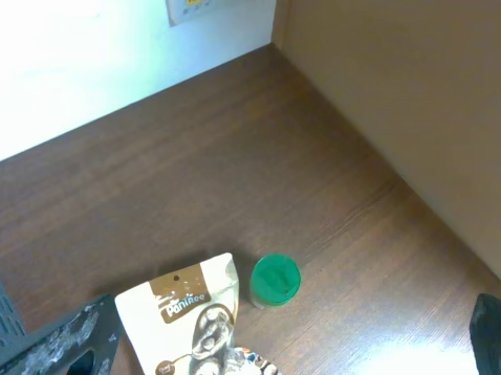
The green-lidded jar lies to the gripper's left.
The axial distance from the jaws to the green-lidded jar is 29.3cm.
